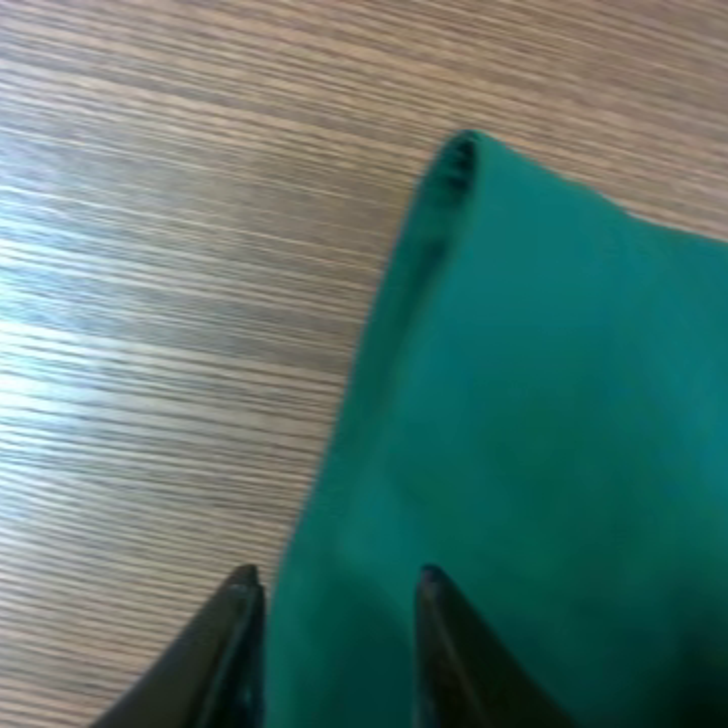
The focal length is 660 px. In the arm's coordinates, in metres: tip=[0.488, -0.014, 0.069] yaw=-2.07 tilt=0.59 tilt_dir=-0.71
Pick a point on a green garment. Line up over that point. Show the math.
Green garment: at (656, 435)
Spot straight below the gripper: (298, 528)
Offset right in the picture: about 0.102 m
Offset up in the picture: about 0.026 m
Picture right, in the arm's axes = (cos(yaw), sin(yaw)) = (cos(-2.07), sin(-2.07)) = (-0.479, -0.878)
Picture up, in the arm's axes = (-sin(yaw), cos(yaw)) = (0.878, -0.479)
Move = offset right * picture right + offset up * picture up = 0.102 * (-0.479, -0.878) + 0.026 * (0.878, -0.479) = (-0.026, -0.102) m
Target = tip + move = (0.488, -0.014) + (-0.026, -0.102) = (0.462, -0.116) m
Distance to move = sqrt((-0.026)^2 + (-0.102)^2) = 0.105 m
Lined up already (within 0.02 m)? 0.105 >= 0.02, so no
